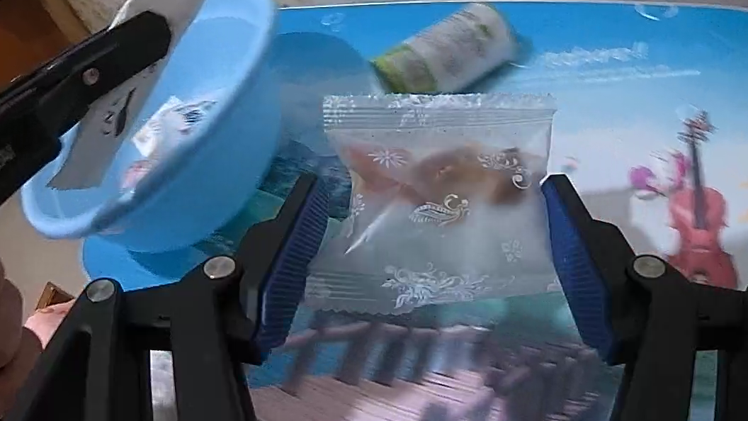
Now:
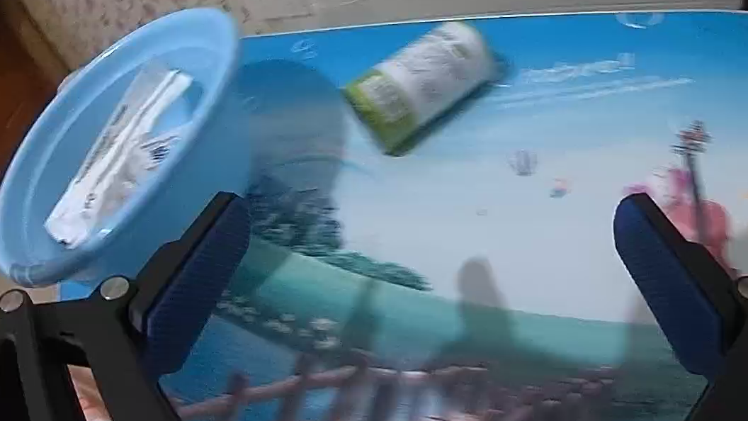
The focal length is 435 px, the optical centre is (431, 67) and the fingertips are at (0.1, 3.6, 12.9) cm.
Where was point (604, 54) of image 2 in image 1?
[620, 43]
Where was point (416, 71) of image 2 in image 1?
[442, 48]
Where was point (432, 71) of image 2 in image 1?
[456, 48]
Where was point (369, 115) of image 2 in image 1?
[396, 87]
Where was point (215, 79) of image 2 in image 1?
[251, 48]
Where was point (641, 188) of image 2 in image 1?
[645, 169]
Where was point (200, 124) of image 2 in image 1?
[236, 91]
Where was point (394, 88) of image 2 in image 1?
[421, 63]
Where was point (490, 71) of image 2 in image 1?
[511, 51]
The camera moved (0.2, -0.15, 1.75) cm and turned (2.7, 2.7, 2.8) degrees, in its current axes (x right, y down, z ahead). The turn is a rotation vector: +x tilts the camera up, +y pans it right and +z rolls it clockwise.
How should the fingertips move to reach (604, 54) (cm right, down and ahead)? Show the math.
Same point in image 1: (620, 43)
Lens distortion: too large to triangulate
Depth ≈ 29.8 cm
Right of the camera ≈ 12.5 cm
Down from the camera ≈ -0.9 cm
Offset = (right, down, depth) - fingertips = (12.5, -0.9, 29.8) - (0.1, 3.6, 12.9) = (12.4, -4.5, 16.9) cm
Would closing now pinch that exact spot? no
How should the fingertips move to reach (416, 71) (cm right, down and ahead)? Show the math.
Same point in image 1: (442, 48)
Lens distortion: small
Corrected for the turn = (442, 48) rotated by (-2.7, -2.7, -2.8) degrees = (421, 68)
Parallax in x = 421 - 416 = 5 px, too small to triangulate
Depth ≈ 26.6 cm
Right of the camera = (x - centre x) × depth / focal length = (416 - 431) × 26.6 / 435 = -0.9 cm
Down from the camera = (y - centre y) × depth / focal length = (71 - 67) × 26.6 / 435 = 0.2 cm
Offset = (right, down, depth) - fingertips = (-0.9, 0.2, 26.6) - (0.1, 3.6, 12.9) = (-1.0, -3.4, 13.7) cm
Would closing now pinch that exact spot? no
